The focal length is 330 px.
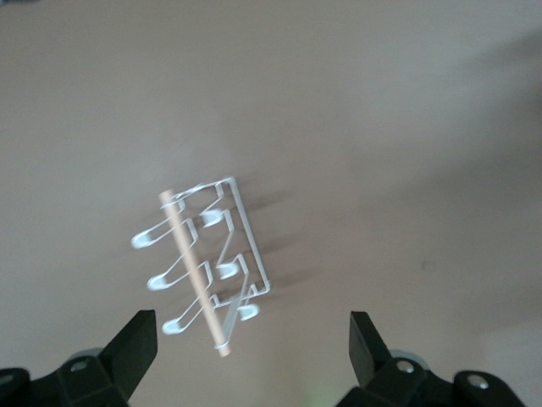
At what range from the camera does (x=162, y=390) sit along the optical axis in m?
0.678

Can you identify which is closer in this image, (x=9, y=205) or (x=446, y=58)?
(x=446, y=58)

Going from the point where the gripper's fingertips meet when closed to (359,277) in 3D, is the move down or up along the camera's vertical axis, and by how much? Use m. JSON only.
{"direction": "down", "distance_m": 0.073}

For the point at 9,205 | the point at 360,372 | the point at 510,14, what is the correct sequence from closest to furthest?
the point at 360,372, the point at 510,14, the point at 9,205

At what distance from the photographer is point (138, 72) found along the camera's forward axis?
0.576 m

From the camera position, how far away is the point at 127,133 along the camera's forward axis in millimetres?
594

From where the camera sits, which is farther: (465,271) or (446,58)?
(465,271)

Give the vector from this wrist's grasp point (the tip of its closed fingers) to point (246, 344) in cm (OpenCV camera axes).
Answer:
(-4.3, 21.3, 49.2)

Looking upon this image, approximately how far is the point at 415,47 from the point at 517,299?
0.512 metres

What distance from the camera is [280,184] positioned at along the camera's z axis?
602 millimetres

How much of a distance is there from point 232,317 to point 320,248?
202mm

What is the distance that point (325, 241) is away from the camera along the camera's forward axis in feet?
2.027

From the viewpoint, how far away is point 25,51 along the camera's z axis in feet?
1.887

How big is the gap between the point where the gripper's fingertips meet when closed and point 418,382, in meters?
0.086

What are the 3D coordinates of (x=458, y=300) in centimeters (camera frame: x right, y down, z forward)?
(35.9, 18.1, 63.2)

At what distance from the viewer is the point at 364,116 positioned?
1.902 ft

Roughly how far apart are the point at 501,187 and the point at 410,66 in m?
0.277

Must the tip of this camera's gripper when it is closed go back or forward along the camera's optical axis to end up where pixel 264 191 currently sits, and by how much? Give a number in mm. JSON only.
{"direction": "forward", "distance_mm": 441}

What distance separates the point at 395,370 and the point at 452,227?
585 mm

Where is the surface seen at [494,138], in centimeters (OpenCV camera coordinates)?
(39.4, -12.2, 58.1)

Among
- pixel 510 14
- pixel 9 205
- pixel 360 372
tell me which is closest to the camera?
pixel 360 372

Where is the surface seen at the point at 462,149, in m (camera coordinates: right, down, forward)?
(0.340, -0.103, 0.586)

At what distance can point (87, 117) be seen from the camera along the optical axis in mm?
591

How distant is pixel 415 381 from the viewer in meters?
0.098

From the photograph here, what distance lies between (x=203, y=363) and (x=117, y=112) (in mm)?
514

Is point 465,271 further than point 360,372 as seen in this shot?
Yes

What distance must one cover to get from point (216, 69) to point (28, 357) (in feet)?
2.266
